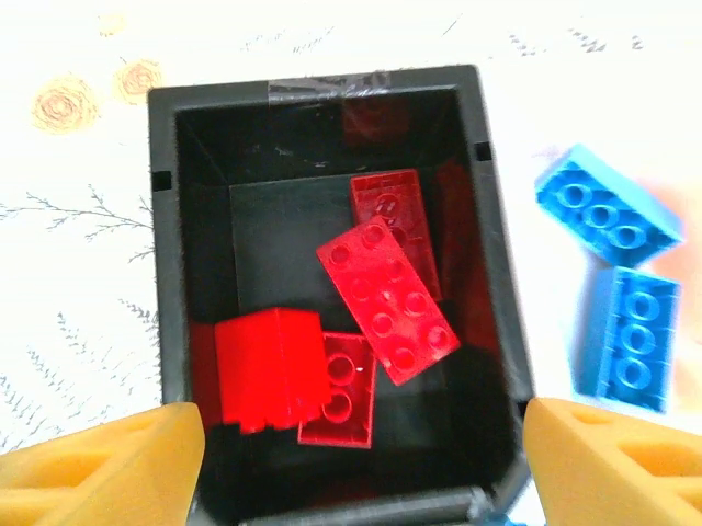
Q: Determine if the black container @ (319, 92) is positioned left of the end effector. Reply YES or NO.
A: YES
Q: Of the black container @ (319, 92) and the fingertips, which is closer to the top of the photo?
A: the black container @ (319, 92)
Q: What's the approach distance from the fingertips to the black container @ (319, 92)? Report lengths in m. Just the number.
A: 0.092
